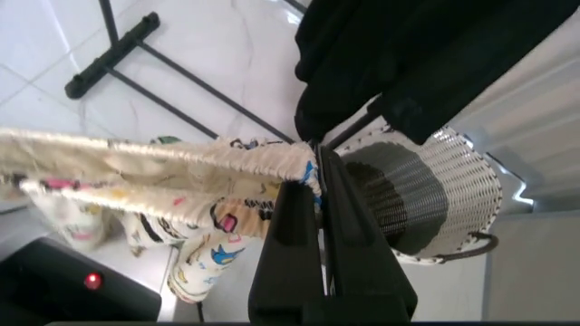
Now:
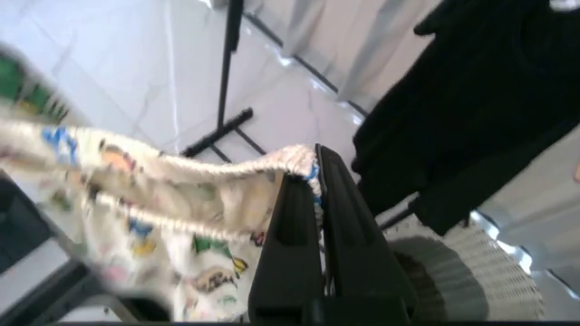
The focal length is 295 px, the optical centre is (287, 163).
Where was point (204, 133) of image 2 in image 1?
[96, 55]
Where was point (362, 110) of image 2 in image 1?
[296, 3]
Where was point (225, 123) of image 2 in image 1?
[121, 37]
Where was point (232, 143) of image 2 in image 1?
[139, 64]
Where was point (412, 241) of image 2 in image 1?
[372, 148]
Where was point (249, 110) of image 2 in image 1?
[153, 17]
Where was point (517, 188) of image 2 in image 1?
hidden
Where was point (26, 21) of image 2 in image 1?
out of view
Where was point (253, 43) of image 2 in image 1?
out of view
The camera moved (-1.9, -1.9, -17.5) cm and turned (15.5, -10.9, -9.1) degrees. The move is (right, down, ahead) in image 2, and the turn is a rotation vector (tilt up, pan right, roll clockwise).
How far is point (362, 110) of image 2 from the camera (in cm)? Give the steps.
Same point in image 1: (296, 3)
Lens distortion: small
Without the rotation = (296, 3) rotated by (-15.5, 10.9, 9.1) degrees = (367, 99)
Shift in y = 99 - 110 = -11 px
Pixels from centre = 99 - 163 = -64 px
Depth = (focal length × move down - pixels from centre × move ahead) / shift = (295 × (-1.9) - (-64) × (-17.5)) / (-11) = (-560.5 - 1120) / (-11) = -1680.5 / (-11) = 152.8 cm
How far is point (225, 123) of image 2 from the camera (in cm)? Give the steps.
Same point in image 1: (121, 37)
Lens distortion: small
Without the rotation = (121, 37) rotated by (-15.5, 10.9, 9.1) degrees = (210, 113)
Shift in x = 210 - 225 = -15 px
Pixels from centre = 210 - 287 = -77 px
Depth = (focal length × move right - pixels from centre × move ahead) / shift = (295 × (-1.9) - (-77) × (-17.5)) / (-15) = (-560.5 - 1347.5) / (-15) = -1908 / (-15) = 127.2 cm
